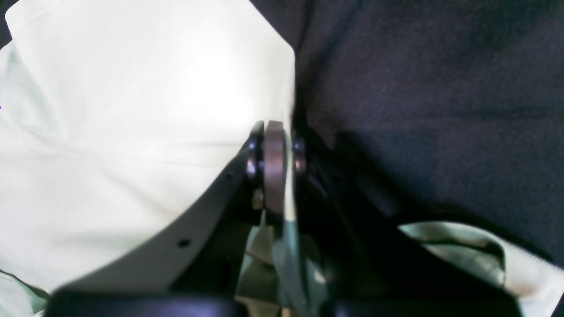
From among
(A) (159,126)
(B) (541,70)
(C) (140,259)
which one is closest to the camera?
(C) (140,259)

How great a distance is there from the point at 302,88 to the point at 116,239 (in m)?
0.148

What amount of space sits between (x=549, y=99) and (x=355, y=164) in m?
0.073

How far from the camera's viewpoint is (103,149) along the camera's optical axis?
148 millimetres

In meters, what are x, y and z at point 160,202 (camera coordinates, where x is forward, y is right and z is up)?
(0.144, -0.073, -0.026)

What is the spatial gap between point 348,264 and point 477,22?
3.95 inches

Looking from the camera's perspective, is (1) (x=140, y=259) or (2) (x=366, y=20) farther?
(2) (x=366, y=20)

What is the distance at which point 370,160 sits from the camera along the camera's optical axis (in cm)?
11.1

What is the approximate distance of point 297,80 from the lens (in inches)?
4.58

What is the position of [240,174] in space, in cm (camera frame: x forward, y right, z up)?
(8.6, -1.5, -0.6)

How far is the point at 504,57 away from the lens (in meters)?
0.089

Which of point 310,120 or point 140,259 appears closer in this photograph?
point 140,259

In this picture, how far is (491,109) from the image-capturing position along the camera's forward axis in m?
0.093

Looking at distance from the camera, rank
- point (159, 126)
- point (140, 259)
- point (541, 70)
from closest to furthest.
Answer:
point (140, 259) → point (541, 70) → point (159, 126)

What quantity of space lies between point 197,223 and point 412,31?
0.105m

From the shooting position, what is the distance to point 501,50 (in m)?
0.089

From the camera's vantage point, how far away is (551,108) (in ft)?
0.285

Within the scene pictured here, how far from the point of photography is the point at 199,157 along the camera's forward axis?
13.6 cm

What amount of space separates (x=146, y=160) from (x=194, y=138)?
3.5cm

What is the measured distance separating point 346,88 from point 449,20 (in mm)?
44

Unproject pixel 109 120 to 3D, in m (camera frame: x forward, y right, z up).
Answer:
(0.144, -0.103, 0.023)

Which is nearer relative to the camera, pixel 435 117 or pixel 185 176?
pixel 435 117

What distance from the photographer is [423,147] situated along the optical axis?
10.3cm
